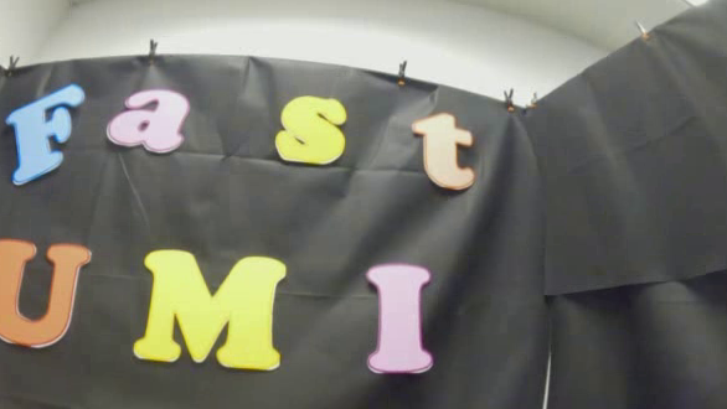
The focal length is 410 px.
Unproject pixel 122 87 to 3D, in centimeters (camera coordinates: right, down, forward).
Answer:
(-77.1, -50.5, 111.2)

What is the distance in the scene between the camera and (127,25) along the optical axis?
136.8 centimetres

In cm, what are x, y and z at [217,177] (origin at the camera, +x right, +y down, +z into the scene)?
(-40.0, -9.8, 106.1)

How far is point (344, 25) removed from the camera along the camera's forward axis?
1649mm

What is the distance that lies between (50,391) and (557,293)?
1.379 m

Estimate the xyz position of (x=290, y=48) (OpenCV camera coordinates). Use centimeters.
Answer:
(-25.1, -70.3, 142.2)

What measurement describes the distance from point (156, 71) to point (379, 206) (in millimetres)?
939

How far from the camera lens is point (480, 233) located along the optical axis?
107.9cm

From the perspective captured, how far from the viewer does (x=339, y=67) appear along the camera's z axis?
136.0 cm

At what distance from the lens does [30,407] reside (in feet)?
1.987

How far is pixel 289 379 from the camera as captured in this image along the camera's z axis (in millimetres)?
834

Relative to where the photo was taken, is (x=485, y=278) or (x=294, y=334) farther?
(x=485, y=278)

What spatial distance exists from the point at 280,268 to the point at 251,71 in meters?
0.801

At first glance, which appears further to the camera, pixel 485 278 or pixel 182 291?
pixel 485 278

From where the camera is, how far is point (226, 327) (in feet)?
2.867

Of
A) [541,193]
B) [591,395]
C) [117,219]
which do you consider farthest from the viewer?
[541,193]

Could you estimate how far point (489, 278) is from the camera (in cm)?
103.0

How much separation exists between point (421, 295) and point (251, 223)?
1.600 feet

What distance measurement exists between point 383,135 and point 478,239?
45.6 centimetres

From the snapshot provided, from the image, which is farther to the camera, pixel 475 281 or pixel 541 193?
pixel 541 193

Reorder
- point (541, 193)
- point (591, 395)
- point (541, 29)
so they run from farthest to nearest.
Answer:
1. point (541, 29)
2. point (541, 193)
3. point (591, 395)

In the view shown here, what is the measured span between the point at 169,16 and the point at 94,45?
35.0 centimetres

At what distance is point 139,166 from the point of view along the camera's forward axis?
1.017 meters
